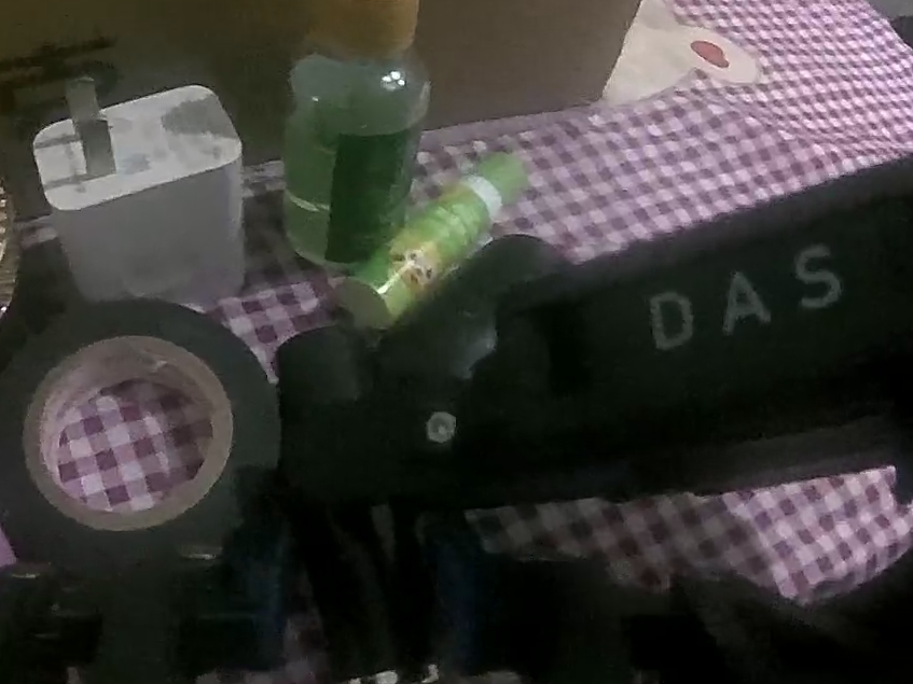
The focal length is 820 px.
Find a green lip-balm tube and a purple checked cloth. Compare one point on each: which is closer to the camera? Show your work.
Green lip-balm tube: at (440, 242), depth ≈ 19.9 cm
Purple checked cloth: at (731, 178), depth ≈ 24.7 cm
Depths: 19.9 < 24.7
Answer: green lip-balm tube
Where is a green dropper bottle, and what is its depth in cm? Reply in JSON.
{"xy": [359, 135], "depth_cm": 17.1}
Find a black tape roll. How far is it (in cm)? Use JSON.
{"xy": [127, 426], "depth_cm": 18.0}
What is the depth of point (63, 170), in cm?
15.8
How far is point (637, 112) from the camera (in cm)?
25.8
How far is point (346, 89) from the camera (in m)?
0.163
